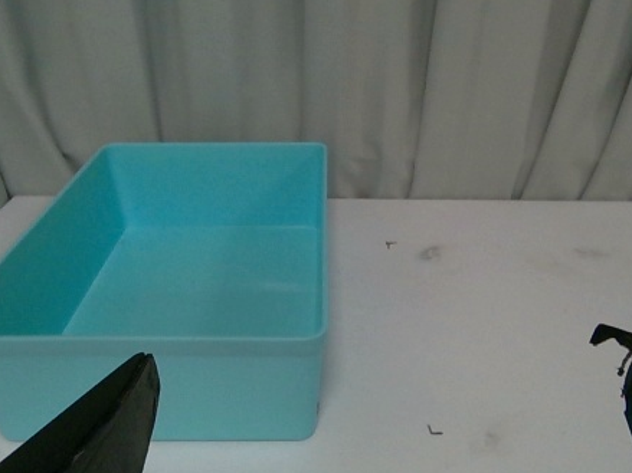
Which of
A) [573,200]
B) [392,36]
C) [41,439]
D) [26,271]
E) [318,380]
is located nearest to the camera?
[41,439]

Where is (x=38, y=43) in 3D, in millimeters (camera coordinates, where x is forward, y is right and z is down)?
(591, -285, -198)

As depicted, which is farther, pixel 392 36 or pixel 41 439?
pixel 392 36

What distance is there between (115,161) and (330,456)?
0.374m

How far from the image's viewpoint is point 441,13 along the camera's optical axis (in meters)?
0.560

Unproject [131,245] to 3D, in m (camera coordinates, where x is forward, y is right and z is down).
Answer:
(0.610, -0.194, 0.009)

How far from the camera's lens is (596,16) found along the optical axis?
570 mm

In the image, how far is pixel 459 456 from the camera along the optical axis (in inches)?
15.33

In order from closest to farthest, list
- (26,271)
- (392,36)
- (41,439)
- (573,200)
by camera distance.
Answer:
(41,439) → (26,271) → (392,36) → (573,200)

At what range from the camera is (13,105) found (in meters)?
0.617

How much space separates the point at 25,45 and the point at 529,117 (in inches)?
21.17

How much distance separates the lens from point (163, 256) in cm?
59.2

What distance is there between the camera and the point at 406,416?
418mm

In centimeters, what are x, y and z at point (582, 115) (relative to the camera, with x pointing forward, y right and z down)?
(62.5, 29.4, -13.3)

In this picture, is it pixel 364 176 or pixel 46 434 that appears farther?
pixel 364 176

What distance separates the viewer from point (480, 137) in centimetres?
62.5

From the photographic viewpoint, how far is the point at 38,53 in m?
0.596

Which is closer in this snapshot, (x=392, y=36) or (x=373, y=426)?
(x=373, y=426)

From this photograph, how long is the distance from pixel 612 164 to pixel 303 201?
1.181 ft

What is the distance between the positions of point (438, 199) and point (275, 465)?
1.389 ft

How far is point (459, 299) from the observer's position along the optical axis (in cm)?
53.7

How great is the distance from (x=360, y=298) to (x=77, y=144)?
366 mm

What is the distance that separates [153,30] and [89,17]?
6.2 cm
